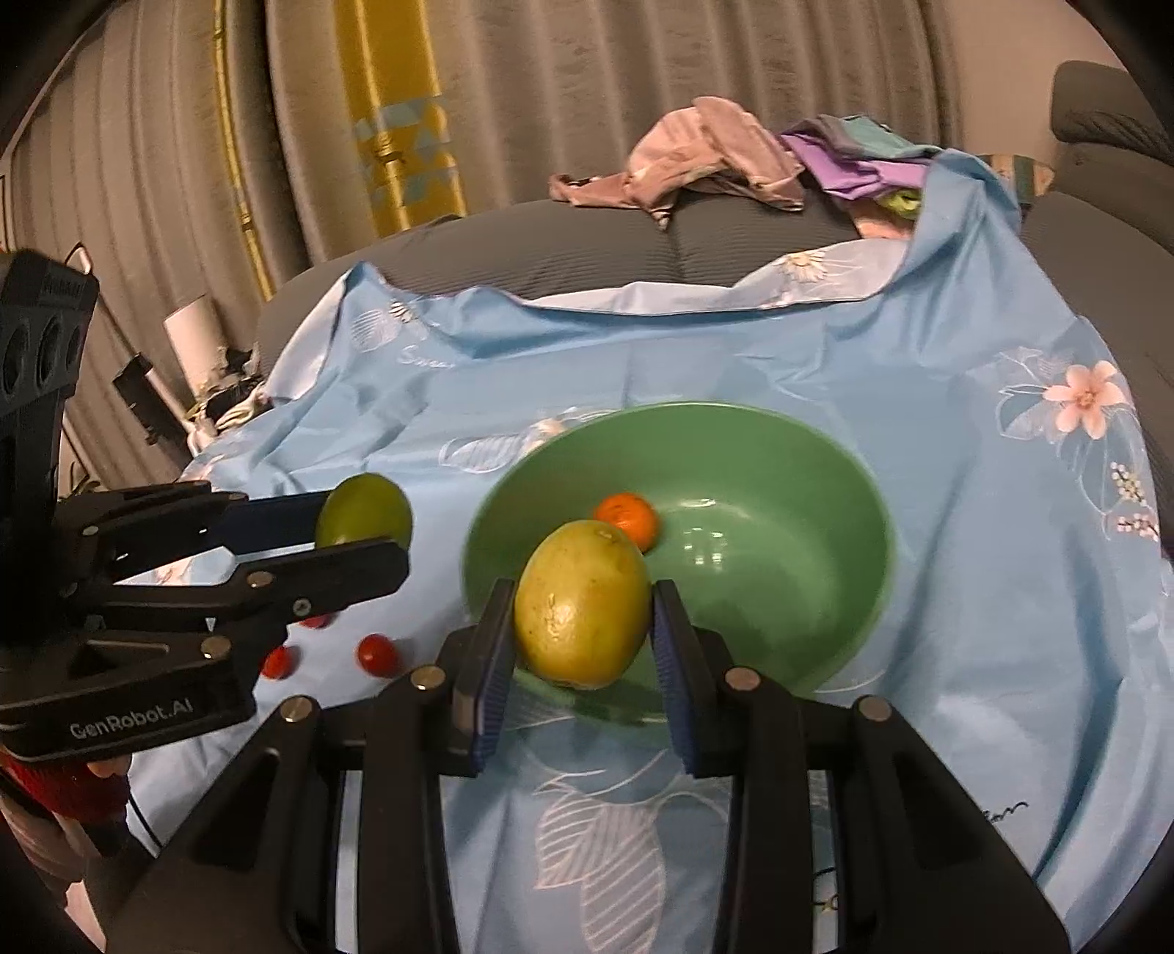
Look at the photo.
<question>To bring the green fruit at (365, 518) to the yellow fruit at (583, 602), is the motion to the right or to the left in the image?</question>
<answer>right</answer>
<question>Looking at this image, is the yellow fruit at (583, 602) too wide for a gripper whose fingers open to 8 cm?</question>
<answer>no</answer>
